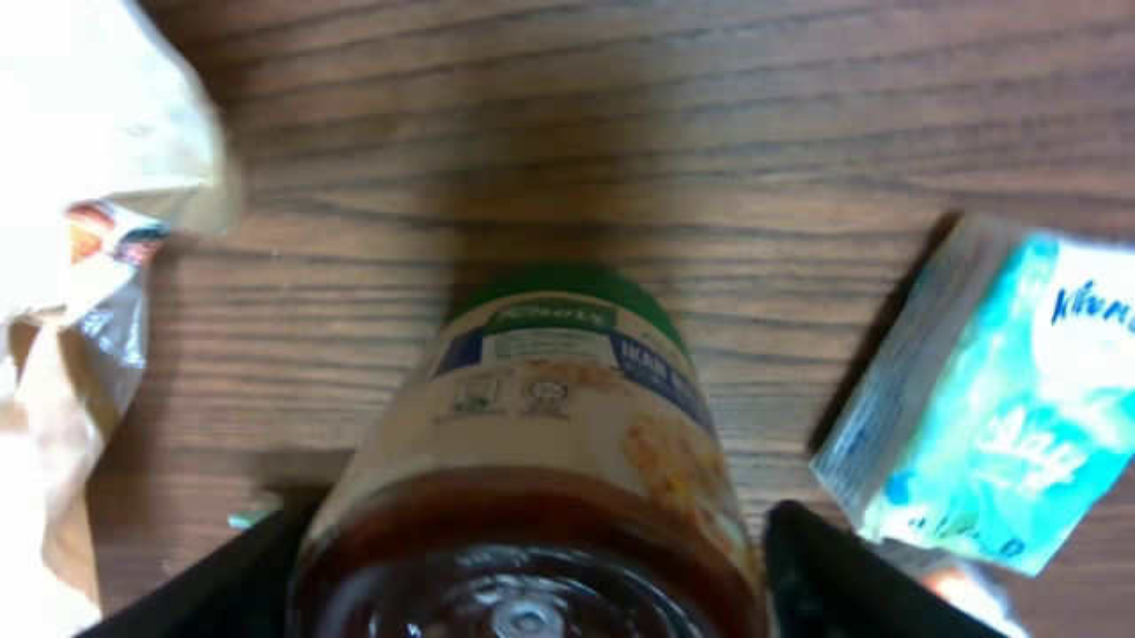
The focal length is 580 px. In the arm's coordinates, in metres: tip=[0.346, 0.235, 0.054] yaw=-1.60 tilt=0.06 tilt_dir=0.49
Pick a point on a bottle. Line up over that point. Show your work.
Bottle: at (529, 514)
Spot straight below the gripper: (569, 364)
Offset right in the picture ~ -0.003 m
Offset up in the picture ~ 0.023 m, after correcting for the viewing angle (in raw pixels, the point is below the landing spot)
Picture right, in the arm's axes = (cos(yaw), sin(yaw)) = (cos(-1.60), sin(-1.60)) = (-0.029, -1.000)
Picture up, in the arm's axes = (-sin(yaw), cos(yaw)) = (1.000, -0.029)
Move = offset right * picture right + offset up * picture up = -0.003 * (-0.029, -1.000) + 0.023 * (1.000, -0.029) = (0.023, 0.002) m
Goal = tip + move = (0.346, 0.235) + (0.023, 0.002) = (0.369, 0.237) m
Distance to move = sqrt(0.023**2 + 0.002**2) = 0.023 m
Lined up before the move (within 0.02 m)? 0.023 >= 0.02, so no
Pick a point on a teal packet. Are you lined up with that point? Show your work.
Teal packet: at (979, 445)
Spot straight below the gripper: (569, 364)
Offset right in the picture ~ 0.088 m
Offset up in the picture ~ -0.002 m
Picture right, in the arm's axes = (cos(yaw), sin(yaw)) = (cos(-1.60), sin(-1.60)) = (-0.029, -1.000)
Picture up, in the arm's axes = (-sin(yaw), cos(yaw)) = (1.000, -0.029)
Move = offset right * picture right + offset up * picture up = 0.088 * (-0.029, -1.000) + (-0.002) * (1.000, -0.029) = (-0.005, -0.088) m
Goal = tip + move = (0.346, 0.235) + (-0.005, -0.088) = (0.341, 0.147) m
Distance to move = sqrt((-0.005)**2 + (-0.088)**2) = 0.088 m
Lined up (within 0.02 m)? 0.088 >= 0.02, so no
